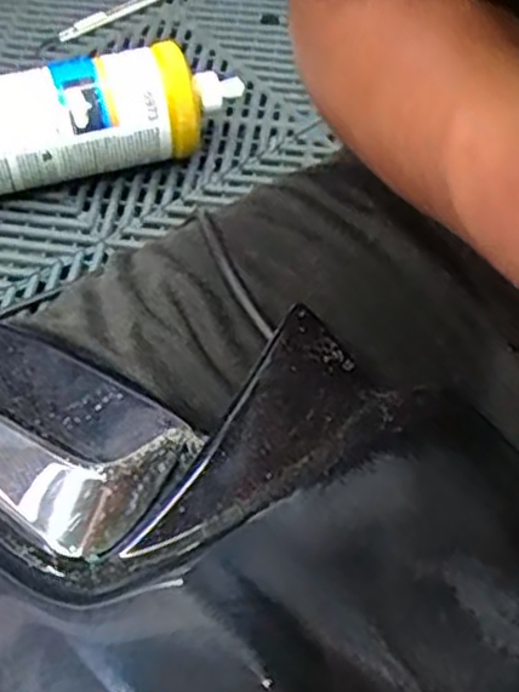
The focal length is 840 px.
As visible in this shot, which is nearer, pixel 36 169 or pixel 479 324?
pixel 479 324

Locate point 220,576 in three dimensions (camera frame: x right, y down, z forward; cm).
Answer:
(-1.2, 7.2, 26.4)

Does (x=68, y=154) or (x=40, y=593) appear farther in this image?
(x=68, y=154)

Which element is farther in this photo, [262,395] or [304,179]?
[304,179]

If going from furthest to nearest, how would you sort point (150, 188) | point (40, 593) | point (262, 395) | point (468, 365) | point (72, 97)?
point (150, 188) → point (72, 97) → point (468, 365) → point (262, 395) → point (40, 593)

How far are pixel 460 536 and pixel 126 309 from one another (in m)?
0.172

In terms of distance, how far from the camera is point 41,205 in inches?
24.17

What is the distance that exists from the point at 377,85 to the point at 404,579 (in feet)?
0.547

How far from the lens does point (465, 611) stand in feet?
0.910

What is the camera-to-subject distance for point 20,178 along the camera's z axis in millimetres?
580

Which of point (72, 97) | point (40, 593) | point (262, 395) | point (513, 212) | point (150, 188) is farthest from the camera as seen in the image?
point (150, 188)

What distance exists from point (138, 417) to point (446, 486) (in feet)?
0.407

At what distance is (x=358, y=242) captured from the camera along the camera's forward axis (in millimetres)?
421

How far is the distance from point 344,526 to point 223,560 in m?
0.046

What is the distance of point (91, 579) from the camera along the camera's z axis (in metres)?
0.268

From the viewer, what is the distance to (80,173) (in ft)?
1.986

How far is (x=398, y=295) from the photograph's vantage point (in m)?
0.416

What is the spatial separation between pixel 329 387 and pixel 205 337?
70 mm

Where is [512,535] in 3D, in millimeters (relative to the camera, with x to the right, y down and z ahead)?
(89, 67, 302)

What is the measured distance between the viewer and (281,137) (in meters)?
0.667

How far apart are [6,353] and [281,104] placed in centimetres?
40.5

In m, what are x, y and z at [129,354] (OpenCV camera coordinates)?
(-0.056, 0.004, 0.356)

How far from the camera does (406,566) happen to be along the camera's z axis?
11.16 inches
